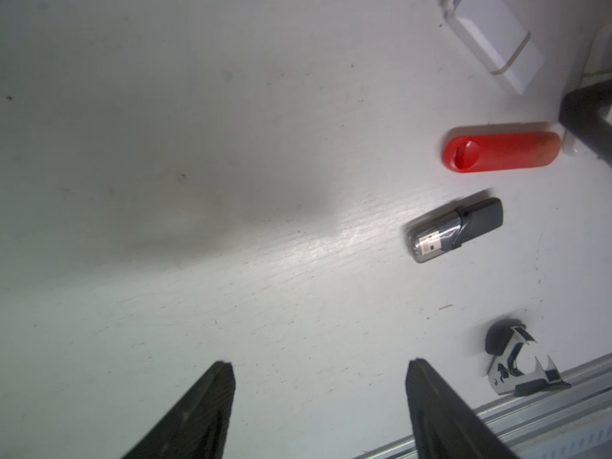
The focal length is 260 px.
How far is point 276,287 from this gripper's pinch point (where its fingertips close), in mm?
59

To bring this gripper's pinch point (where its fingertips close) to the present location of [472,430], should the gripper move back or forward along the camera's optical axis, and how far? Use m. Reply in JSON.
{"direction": "back", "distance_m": 0.035}

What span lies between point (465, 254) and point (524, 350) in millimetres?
80

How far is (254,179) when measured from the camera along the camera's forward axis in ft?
0.403

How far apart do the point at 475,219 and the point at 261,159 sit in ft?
0.385

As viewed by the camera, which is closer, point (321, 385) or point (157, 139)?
point (157, 139)

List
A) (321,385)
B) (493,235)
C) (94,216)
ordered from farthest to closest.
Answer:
1. (321,385)
2. (493,235)
3. (94,216)

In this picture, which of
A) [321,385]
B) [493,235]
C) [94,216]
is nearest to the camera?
[94,216]

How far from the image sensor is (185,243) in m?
0.131

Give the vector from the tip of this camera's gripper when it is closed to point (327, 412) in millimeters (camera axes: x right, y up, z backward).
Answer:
(9, -78, -96)

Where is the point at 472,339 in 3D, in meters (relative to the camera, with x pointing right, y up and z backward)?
(0.123, -0.076, -0.182)

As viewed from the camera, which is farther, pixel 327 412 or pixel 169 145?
pixel 327 412

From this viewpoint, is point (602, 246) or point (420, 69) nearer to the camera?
point (420, 69)

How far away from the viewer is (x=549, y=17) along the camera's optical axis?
0.109 m

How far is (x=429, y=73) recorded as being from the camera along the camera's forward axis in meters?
0.113

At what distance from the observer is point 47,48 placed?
0.099 metres

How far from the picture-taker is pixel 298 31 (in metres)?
0.103

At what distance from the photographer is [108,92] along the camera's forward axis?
0.105 meters

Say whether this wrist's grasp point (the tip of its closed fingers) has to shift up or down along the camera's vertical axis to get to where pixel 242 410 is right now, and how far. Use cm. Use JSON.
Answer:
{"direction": "down", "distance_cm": 6.6}

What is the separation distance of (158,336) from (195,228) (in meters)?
0.066

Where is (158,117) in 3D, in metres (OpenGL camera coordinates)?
(-0.060, 0.043, -0.110)

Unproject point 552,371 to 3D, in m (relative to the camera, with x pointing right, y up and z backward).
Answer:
(0.153, -0.083, -0.149)

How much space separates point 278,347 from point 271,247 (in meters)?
0.065

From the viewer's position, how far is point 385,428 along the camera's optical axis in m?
0.207

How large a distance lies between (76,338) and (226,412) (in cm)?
10.6

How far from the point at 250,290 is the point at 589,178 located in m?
0.210

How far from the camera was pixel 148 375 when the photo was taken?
158mm
